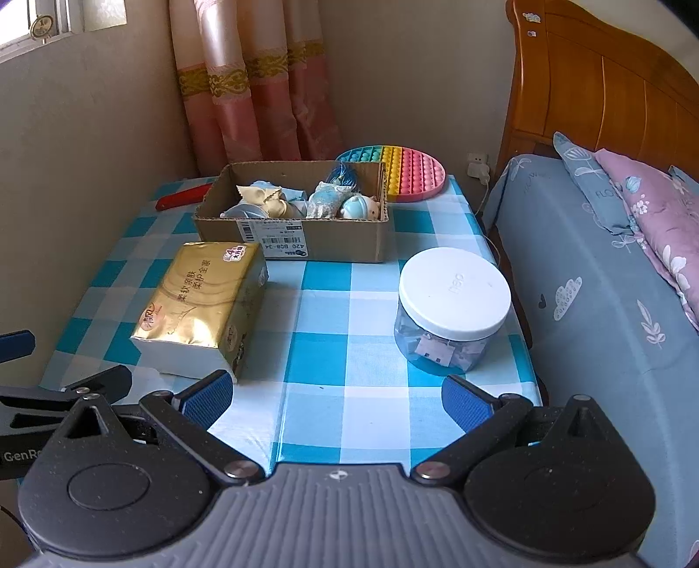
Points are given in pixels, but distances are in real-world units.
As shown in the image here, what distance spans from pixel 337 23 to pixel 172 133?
0.698 metres

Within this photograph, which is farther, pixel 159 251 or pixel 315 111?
pixel 315 111

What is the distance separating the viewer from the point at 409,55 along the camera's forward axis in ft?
2.842

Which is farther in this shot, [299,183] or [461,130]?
[461,130]

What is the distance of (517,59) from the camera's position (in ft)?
2.345

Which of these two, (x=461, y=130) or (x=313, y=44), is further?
(x=461, y=130)

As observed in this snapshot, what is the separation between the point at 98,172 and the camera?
0.374 m

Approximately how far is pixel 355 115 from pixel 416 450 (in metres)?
1.141

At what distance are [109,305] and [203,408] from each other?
0.364m

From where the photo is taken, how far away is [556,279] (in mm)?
684

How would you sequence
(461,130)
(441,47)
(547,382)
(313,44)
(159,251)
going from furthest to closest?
1. (461,130)
2. (441,47)
3. (313,44)
4. (547,382)
5. (159,251)

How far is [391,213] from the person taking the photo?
1.500ft

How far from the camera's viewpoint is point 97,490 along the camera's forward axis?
40 mm

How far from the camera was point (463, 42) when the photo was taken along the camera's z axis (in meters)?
0.795

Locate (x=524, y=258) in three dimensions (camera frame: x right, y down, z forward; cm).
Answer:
(55.0, -12.2, 84.9)

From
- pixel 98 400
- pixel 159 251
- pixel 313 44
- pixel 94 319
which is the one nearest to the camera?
pixel 98 400

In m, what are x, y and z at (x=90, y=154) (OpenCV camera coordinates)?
(-0.374, -0.218, 0.344)

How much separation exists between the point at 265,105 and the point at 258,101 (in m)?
0.020

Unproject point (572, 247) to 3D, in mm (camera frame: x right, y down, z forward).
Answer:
(549, -123, 618)

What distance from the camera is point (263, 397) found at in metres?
0.274

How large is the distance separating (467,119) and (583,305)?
0.829 meters

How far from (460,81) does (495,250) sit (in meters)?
0.635

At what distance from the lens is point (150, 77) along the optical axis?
437mm
